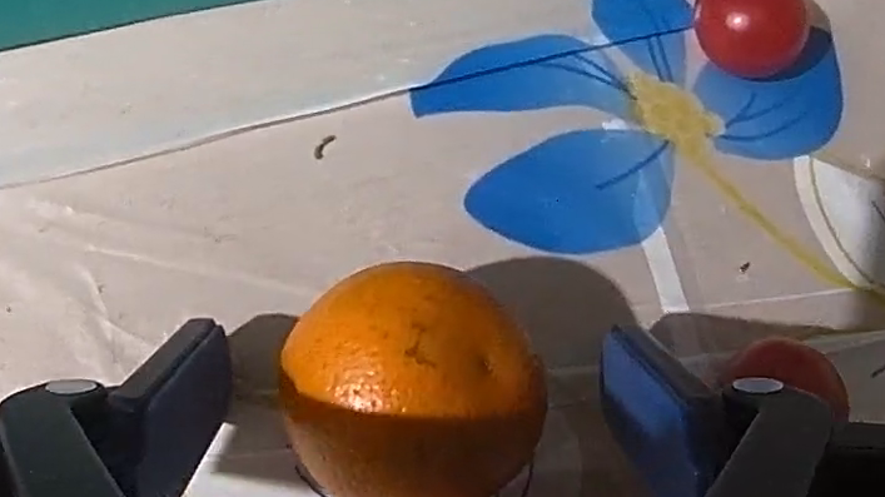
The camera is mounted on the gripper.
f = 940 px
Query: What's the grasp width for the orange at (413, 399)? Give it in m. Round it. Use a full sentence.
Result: The width across the orange at (413, 399) works out to 0.04 meters.
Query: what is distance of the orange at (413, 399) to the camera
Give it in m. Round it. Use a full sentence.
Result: The orange at (413, 399) lies at roughly 0.12 meters from the camera.
